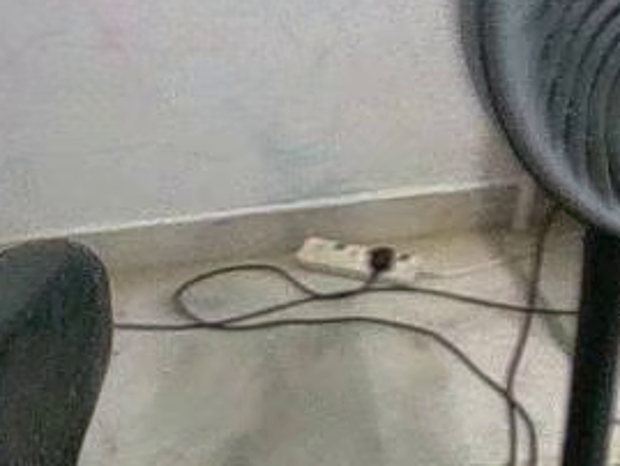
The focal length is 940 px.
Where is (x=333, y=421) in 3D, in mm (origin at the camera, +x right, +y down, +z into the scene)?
(28, 222, 1106)

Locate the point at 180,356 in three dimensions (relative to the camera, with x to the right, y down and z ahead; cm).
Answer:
(-16.5, 15.9, 121.4)

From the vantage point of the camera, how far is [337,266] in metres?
1.317

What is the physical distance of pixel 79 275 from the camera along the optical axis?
9.1 centimetres

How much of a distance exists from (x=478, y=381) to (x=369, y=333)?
159 millimetres

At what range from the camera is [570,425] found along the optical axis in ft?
2.393

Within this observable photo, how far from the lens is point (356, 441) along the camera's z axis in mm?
1076

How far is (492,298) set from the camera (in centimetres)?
125.8

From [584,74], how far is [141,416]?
0.821 m

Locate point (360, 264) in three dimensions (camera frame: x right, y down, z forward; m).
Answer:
(0.072, 0.044, 1.316)

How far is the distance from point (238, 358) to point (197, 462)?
17.0cm

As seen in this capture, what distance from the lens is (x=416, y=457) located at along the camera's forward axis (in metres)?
1.050

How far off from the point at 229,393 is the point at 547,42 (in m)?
0.802

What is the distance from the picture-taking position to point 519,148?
1.464 feet

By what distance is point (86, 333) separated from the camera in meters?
0.094

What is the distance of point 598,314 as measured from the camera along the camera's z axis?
655 millimetres
